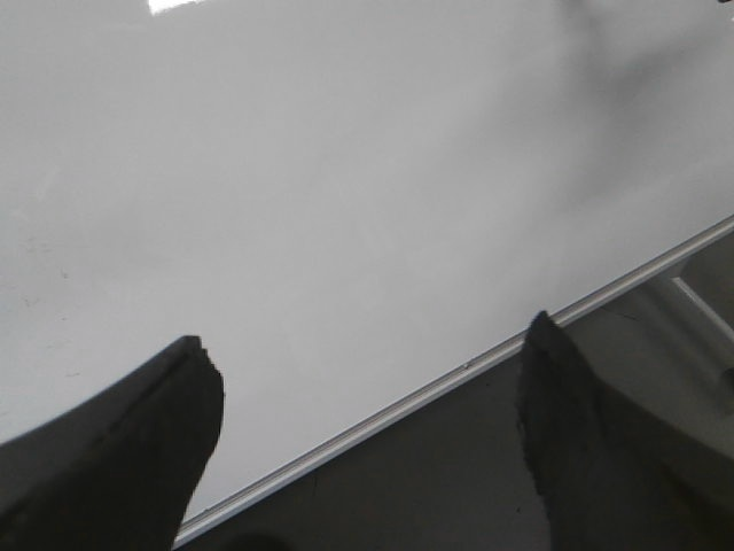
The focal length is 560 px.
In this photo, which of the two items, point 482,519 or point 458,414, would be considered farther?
point 458,414

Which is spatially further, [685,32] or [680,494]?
[685,32]

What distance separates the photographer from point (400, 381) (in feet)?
1.563

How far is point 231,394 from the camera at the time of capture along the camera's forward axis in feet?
1.377

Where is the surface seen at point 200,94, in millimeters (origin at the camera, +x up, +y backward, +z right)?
(94, -343, -102)

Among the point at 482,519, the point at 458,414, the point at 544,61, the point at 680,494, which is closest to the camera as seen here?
the point at 680,494

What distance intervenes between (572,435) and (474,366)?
419mm

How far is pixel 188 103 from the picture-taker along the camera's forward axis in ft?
1.123

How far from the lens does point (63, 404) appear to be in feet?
1.239

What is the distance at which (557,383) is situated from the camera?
9.6 cm

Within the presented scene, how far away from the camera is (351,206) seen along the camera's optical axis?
1.319ft

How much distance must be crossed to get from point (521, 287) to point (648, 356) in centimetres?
90.7

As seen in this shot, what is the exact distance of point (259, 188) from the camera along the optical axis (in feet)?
1.230

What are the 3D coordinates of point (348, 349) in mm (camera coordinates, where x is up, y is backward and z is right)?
(-79, -443, -16)

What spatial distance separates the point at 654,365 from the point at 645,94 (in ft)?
3.072

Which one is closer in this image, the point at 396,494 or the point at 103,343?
the point at 103,343

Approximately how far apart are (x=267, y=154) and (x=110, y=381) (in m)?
0.187

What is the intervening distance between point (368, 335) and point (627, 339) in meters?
1.002

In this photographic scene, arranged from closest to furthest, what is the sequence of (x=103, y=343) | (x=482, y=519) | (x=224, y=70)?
(x=224, y=70) → (x=103, y=343) → (x=482, y=519)

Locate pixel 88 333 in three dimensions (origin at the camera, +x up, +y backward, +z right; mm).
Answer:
(-54, -367, -181)

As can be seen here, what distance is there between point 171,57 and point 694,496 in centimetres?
33.8

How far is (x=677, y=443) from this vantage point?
0.245 feet

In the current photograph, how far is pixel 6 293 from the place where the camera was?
0.341 meters
